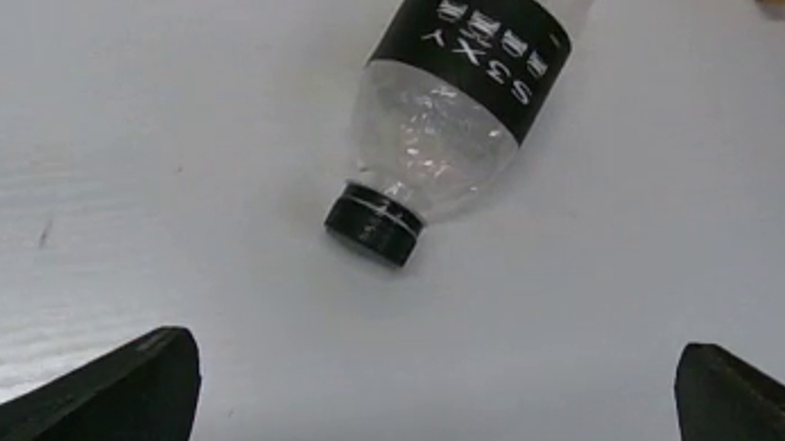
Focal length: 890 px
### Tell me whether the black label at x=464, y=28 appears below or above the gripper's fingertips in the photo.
In the photo, the black label at x=464, y=28 is above the gripper's fingertips.

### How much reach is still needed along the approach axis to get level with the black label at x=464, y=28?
166 millimeters from the fingertips.

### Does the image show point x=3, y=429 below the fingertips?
Yes.

